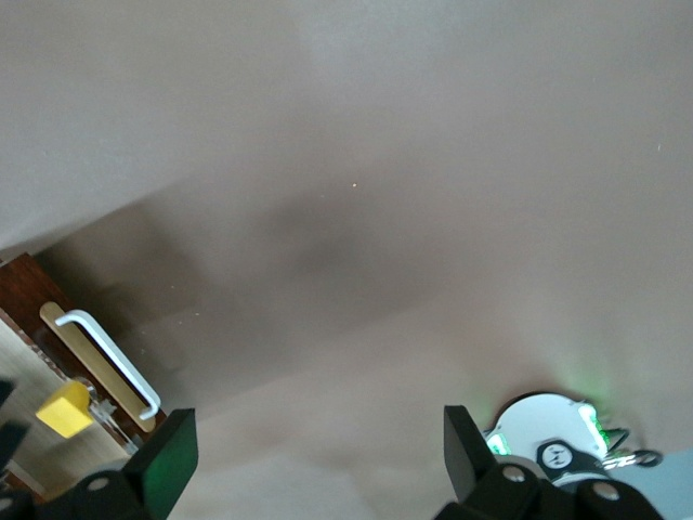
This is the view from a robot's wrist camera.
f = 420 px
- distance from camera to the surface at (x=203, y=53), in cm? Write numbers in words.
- Forty-nine centimetres
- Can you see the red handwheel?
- No
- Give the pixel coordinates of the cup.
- Not in the image
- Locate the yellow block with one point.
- (x=65, y=410)
